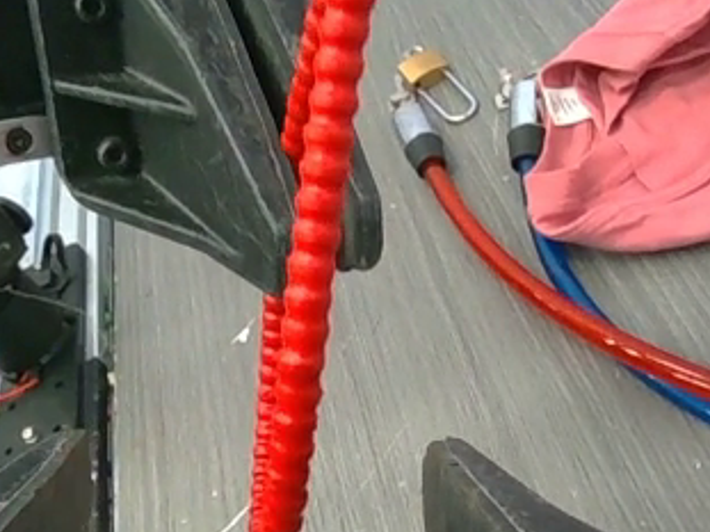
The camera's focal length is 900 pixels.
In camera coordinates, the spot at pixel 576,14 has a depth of 64.1 cm.
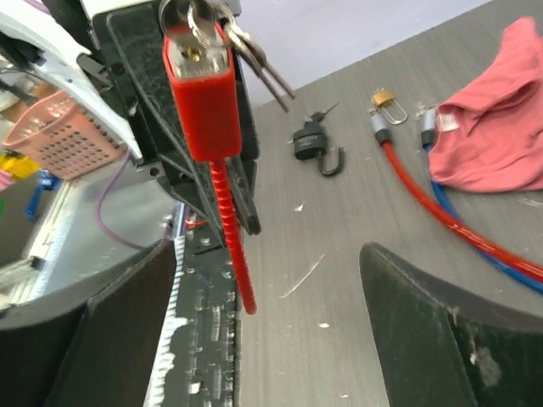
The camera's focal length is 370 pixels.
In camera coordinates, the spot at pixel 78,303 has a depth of 8.2 cm.
